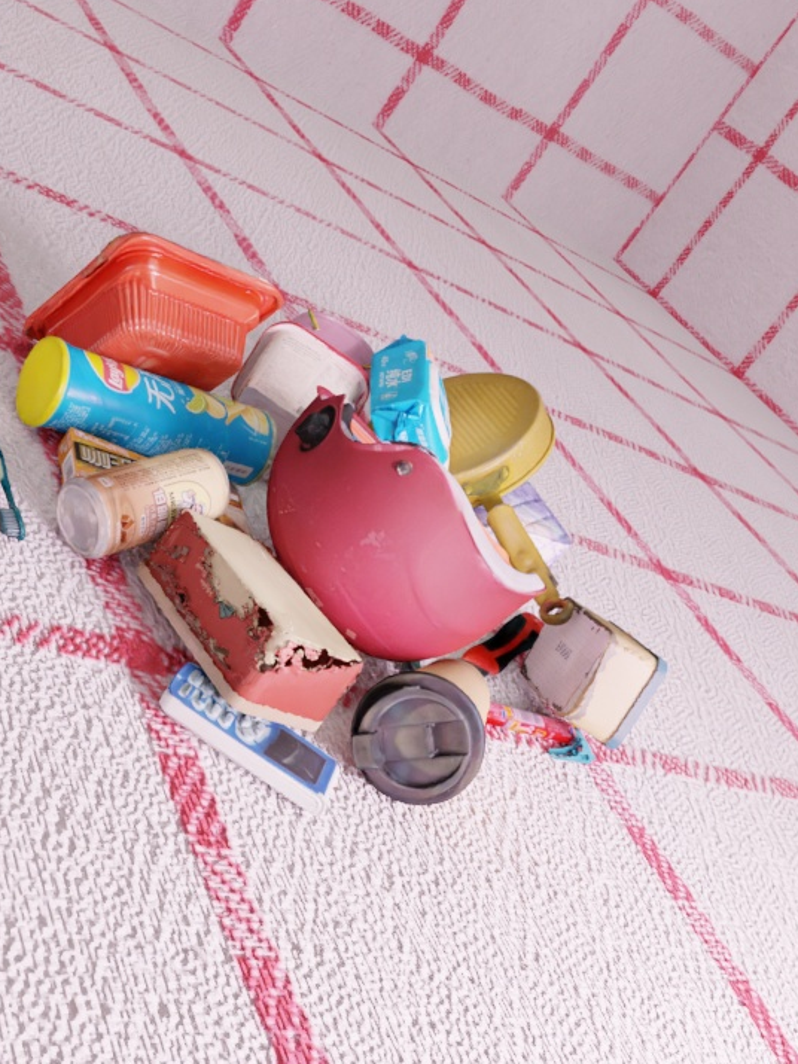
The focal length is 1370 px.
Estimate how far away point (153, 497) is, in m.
0.943
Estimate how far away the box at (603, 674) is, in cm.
114.3
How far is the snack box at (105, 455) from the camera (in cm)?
105.4
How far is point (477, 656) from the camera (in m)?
1.189
